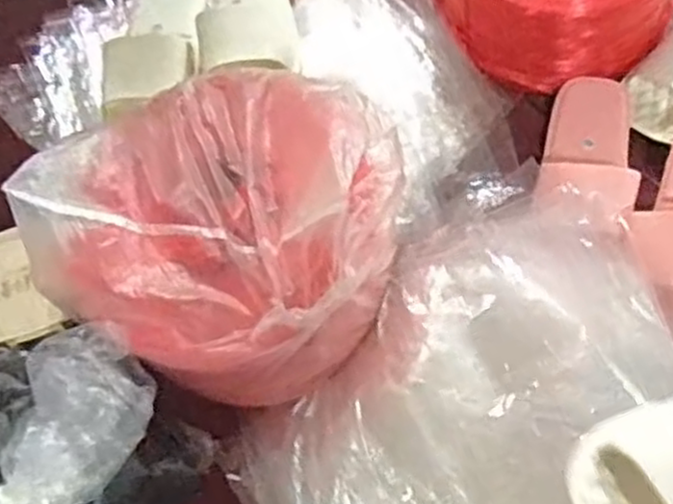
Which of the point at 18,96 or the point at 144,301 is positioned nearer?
the point at 144,301

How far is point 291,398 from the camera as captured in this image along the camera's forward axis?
0.694m

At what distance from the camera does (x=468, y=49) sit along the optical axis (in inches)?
31.45

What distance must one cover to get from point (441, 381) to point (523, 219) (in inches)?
6.66

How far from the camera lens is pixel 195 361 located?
0.581 m

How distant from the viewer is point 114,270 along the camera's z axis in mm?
604

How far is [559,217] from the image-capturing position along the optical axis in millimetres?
656

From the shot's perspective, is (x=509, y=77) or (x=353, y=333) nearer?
(x=353, y=333)

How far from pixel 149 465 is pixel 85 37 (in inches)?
19.45

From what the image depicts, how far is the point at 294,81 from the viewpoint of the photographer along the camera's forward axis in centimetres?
70.1

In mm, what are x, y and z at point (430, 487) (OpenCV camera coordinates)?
(76, 192, 596)

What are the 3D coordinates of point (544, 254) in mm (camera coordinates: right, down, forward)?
(187, 2, 663)

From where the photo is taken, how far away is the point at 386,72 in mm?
817

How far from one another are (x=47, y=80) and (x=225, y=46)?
196 mm

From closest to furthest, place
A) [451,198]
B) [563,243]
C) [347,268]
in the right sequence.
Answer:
[347,268] → [563,243] → [451,198]

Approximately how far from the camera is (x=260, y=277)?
0.605 metres

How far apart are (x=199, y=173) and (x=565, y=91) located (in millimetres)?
380

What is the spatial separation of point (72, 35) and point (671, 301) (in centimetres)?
69.6

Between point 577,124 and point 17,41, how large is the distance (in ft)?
2.013

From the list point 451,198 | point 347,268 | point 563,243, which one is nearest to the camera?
point 347,268

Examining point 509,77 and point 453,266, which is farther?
point 509,77

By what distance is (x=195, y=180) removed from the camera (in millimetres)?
650

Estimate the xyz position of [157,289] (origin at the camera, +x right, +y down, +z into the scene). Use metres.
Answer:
(-0.134, 0.030, 0.594)
